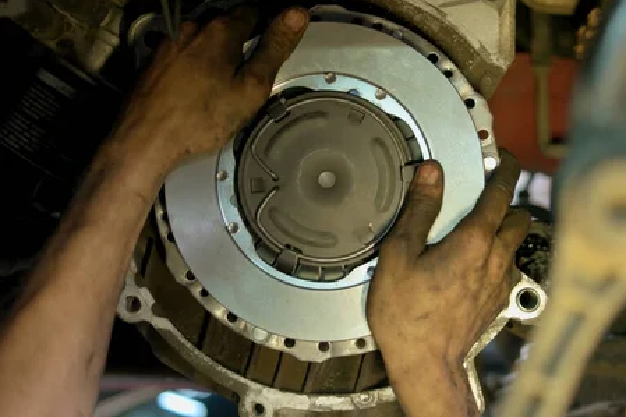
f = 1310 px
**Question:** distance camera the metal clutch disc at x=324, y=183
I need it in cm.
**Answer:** ~90.8 centimeters

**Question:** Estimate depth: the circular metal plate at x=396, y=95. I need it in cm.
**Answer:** ~90.9 centimeters

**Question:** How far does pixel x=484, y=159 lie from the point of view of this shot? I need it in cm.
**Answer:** ~91.5 centimeters

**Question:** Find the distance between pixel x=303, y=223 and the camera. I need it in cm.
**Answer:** ~91.1 centimeters

